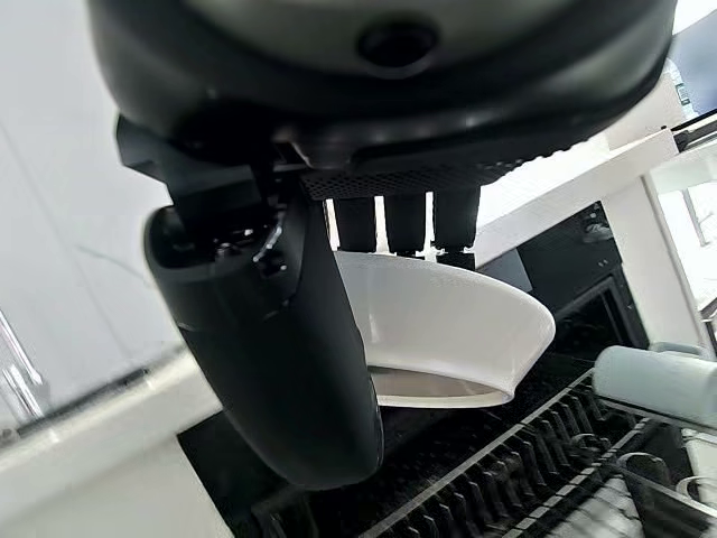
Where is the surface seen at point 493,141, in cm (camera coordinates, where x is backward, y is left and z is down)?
(-5.1, -2.1, -2.1)

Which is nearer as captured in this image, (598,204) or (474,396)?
(474,396)

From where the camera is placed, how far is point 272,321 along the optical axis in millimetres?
60

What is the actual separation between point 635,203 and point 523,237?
8.89 inches

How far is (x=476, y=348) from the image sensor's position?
0.415 feet

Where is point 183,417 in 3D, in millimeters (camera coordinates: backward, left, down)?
(-275, 141, 111)

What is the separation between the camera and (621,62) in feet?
0.14

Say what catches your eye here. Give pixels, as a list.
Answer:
- pale grey cup [655,385]
- dish [448,337]

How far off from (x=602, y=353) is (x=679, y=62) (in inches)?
33.36

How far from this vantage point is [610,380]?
1.324 feet

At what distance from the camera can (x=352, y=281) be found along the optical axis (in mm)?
114

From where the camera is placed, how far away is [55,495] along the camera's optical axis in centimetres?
25.9

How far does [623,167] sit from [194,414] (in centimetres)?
55.5

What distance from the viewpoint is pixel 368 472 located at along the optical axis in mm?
93

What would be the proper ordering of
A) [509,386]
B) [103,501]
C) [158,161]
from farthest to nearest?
1. [103,501]
2. [509,386]
3. [158,161]

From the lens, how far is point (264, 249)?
55 mm

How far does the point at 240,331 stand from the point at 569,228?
47.5cm

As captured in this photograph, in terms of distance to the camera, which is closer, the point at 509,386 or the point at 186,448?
the point at 509,386
